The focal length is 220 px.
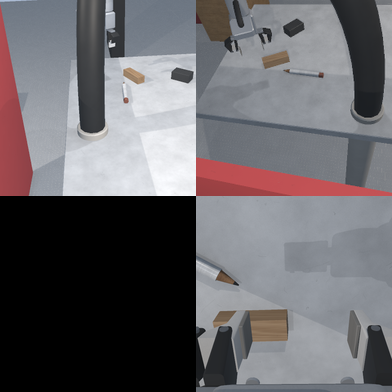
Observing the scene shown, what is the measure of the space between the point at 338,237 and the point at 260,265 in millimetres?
100

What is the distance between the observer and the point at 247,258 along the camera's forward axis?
0.877 feet

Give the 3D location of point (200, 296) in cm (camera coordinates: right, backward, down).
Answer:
(-12.2, -28.9, 0.3)

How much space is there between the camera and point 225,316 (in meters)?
0.283

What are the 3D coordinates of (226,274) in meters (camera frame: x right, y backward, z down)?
(-0.083, -0.276, -0.025)

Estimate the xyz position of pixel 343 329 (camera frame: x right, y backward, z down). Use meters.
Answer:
(0.069, -0.308, 0.051)

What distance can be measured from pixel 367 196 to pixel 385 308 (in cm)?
14.4

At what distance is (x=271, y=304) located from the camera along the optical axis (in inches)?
11.53

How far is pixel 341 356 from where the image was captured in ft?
1.075

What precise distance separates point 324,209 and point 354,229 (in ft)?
0.136

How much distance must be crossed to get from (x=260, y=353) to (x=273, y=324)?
77mm

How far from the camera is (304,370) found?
0.340 metres

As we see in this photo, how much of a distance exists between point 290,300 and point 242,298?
6.2cm

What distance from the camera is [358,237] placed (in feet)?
0.836

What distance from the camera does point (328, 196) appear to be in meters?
0.237

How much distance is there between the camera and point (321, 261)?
0.877ft

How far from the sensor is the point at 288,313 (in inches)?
11.74
